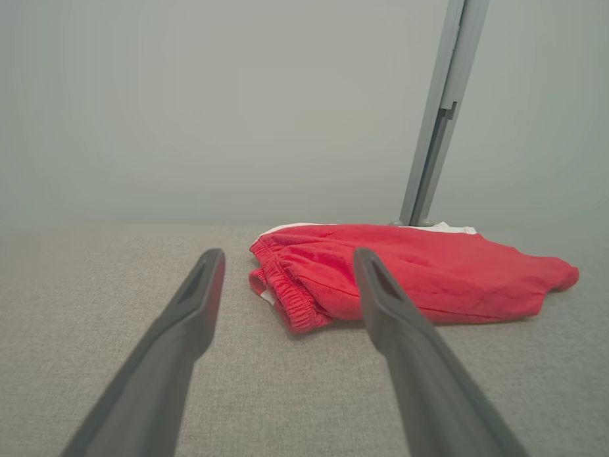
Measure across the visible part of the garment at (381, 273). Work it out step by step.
Real span ≈ 31.9 cm
Opposite edges: (249, 282), (566, 261)
Span in the image = √((566 - 249)² + (282 - 261)²) = 318 px
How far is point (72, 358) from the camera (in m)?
0.224
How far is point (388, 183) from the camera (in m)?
0.703
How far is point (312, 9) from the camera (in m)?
0.552
